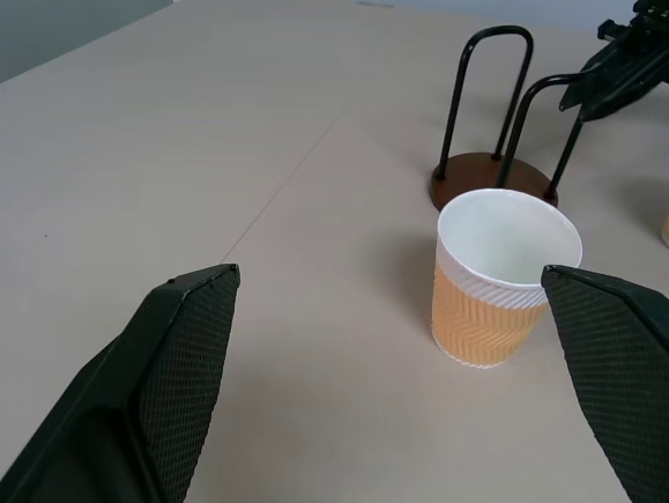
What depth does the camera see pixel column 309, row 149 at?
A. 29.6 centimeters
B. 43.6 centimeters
B
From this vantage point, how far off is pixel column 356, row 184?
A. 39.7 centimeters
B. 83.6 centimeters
A
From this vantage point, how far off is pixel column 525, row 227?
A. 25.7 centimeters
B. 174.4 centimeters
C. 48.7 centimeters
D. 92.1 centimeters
A
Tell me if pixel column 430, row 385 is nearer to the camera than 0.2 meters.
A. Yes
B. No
B
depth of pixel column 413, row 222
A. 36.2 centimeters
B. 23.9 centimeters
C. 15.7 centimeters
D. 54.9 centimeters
A
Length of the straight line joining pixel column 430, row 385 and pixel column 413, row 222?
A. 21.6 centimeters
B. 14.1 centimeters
B
